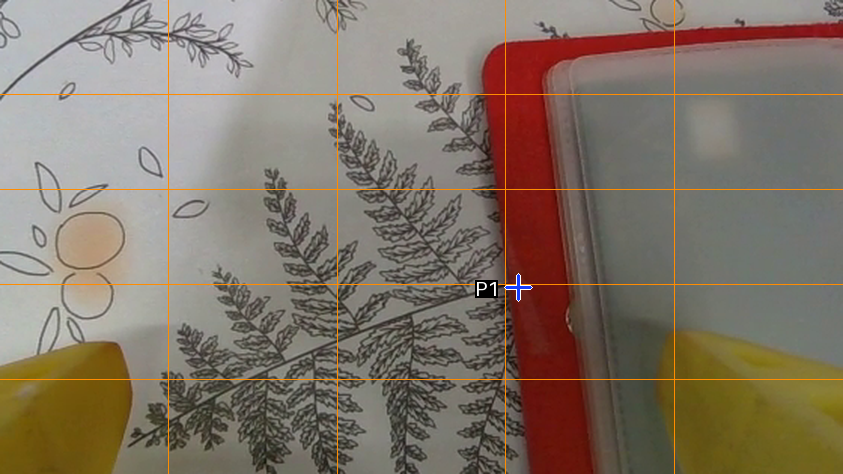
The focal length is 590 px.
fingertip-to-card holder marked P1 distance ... 3 cm
